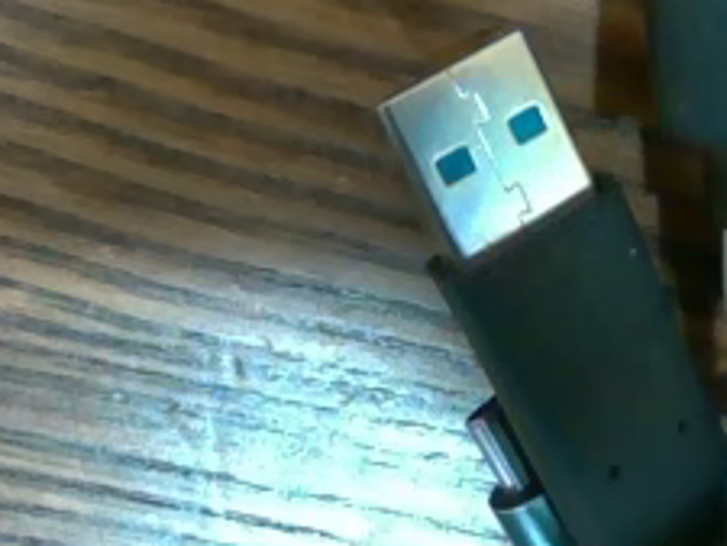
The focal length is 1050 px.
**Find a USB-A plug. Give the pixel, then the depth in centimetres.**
(499, 166), 7.6 cm

